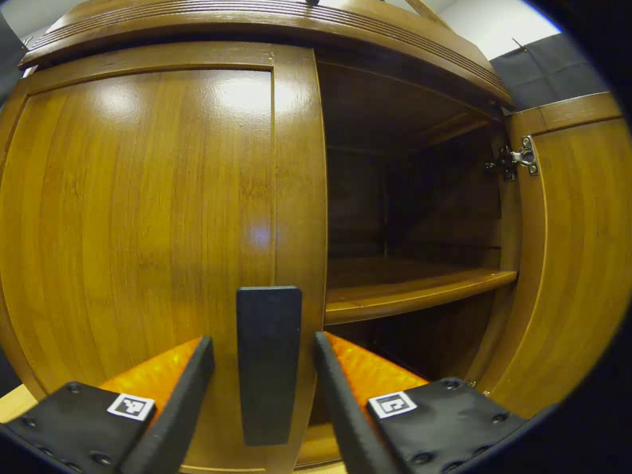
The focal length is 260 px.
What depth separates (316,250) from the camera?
15.3 cm

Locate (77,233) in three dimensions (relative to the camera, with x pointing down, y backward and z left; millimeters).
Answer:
(0, -103, 141)

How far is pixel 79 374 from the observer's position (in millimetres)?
101

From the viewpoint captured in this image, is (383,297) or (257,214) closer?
(257,214)

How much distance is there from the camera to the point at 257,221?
0.469 feet

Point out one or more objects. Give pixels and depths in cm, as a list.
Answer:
- black handle (268, 362): 11.9 cm

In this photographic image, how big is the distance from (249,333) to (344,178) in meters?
0.463

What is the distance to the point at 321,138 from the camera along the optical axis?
151 millimetres

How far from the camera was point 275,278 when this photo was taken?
14.7 cm

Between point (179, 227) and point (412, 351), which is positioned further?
point (412, 351)

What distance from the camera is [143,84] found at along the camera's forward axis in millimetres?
109

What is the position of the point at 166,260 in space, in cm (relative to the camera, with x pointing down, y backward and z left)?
(1.7, -12.6, 8.4)

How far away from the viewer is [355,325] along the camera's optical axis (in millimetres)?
582

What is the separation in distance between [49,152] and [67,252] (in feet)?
0.264

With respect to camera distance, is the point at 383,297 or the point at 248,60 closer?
the point at 248,60

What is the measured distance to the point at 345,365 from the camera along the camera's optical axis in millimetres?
105

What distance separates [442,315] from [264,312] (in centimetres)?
38.7

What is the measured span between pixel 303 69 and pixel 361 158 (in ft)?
1.327
